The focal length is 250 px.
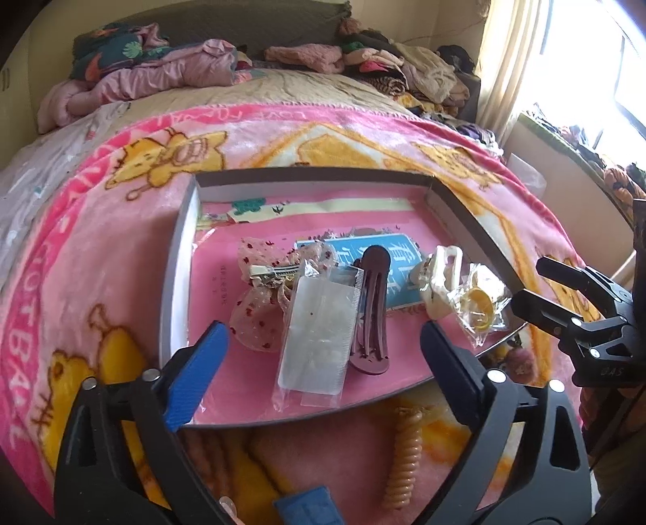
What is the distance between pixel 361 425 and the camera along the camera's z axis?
134 millimetres

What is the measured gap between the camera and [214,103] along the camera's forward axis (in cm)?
58.5

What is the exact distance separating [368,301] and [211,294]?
0.396 feet

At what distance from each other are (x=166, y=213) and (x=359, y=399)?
25.5cm

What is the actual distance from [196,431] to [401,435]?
0.419ft

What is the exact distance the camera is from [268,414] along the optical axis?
129 millimetres

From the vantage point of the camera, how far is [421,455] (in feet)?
0.389

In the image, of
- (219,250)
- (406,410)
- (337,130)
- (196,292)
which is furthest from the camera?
(337,130)

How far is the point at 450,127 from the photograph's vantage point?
1.174 meters

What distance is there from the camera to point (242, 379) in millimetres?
141

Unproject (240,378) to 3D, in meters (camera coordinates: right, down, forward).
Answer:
(-0.053, 0.078, 0.141)

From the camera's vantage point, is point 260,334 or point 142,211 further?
point 142,211

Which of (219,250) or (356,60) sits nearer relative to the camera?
(219,250)

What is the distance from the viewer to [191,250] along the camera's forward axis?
0.656ft

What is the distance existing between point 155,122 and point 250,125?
208 mm

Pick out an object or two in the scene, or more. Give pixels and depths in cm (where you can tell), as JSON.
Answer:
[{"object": "shallow grey box", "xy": [176, 283], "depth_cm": 15.3}, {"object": "maroon hair clip", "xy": [374, 307], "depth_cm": 18.6}, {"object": "tan spiral hair tie", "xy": [404, 456]}, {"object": "clear packet", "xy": [317, 339]}, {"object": "lace bow clip", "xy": [263, 291]}]

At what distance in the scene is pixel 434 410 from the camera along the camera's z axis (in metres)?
0.142

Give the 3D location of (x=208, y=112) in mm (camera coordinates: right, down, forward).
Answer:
(-247, -316, 431)
